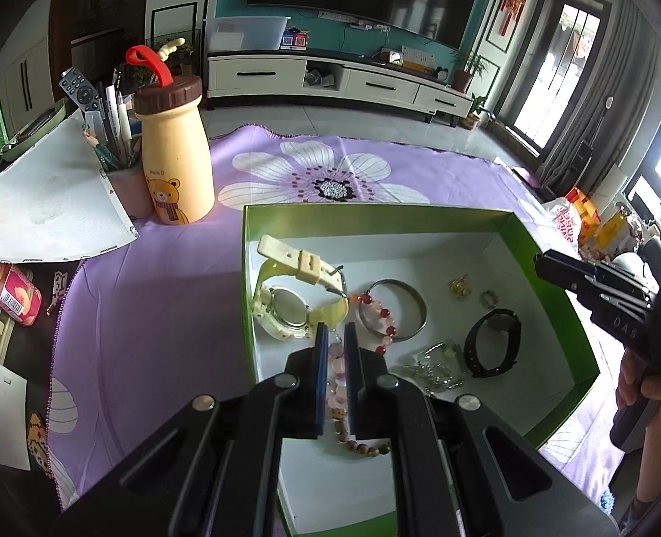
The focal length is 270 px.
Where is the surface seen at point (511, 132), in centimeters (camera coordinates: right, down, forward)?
(191.0, -143.2, 203.9)

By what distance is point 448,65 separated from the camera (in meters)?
1.576

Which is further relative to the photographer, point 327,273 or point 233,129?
point 233,129

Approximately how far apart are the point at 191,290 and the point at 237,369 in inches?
3.05

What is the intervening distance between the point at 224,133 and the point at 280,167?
1.163 m

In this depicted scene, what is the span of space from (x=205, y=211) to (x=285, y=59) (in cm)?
150.2

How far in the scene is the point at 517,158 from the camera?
6.499 ft

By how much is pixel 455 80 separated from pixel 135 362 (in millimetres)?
2576

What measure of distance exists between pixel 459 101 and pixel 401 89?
0.575m

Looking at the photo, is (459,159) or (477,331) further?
(459,159)

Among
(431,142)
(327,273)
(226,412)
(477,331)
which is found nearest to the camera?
(226,412)

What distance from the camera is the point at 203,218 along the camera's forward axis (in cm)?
24.6

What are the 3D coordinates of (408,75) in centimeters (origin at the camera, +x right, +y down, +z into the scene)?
(53.7, -133.5, 142.3)

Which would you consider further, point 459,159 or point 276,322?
point 459,159

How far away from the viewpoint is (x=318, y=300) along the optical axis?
214mm

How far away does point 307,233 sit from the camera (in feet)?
0.651

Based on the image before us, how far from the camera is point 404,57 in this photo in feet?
4.935

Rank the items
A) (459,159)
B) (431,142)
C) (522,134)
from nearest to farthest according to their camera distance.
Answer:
(459,159) < (431,142) < (522,134)

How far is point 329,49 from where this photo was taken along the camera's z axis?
140.6cm

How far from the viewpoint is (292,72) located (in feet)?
4.160

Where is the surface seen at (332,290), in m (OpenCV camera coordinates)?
(0.001, 0.013, 0.159)

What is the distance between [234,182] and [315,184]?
0.099m

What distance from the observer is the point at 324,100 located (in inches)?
60.17
